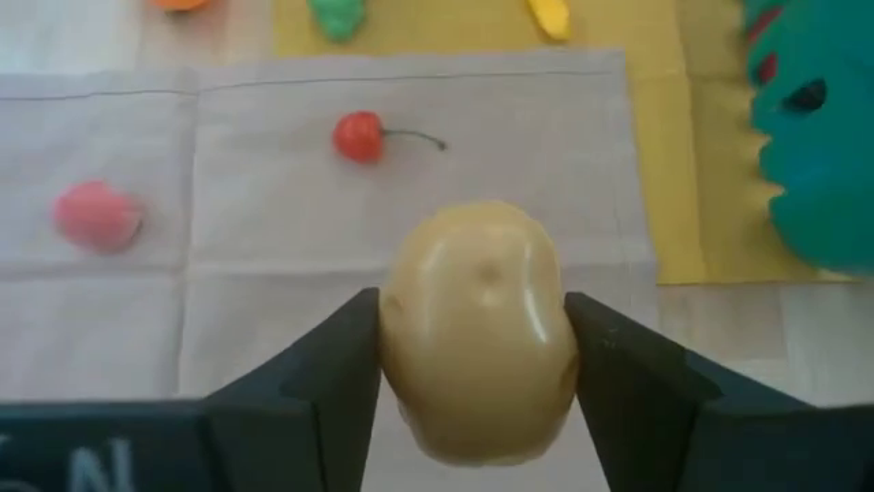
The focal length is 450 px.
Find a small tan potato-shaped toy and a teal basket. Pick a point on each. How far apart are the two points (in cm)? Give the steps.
Small tan potato-shaped toy: pixel (478, 340), depth ~ 8.8 cm
Teal basket: pixel (811, 34), depth ~ 18.5 cm
Offset across the image ~ 18.3 cm
Depth offset = 18.5 - 8.8 = 9.7 cm
Total distance = sqrt(offset across the image**2 + depth offset**2) = sqrt(18.3**2 + 9.7**2) = 20.7 cm
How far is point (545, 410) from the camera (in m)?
0.089
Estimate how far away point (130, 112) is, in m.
0.238
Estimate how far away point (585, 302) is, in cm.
9.8
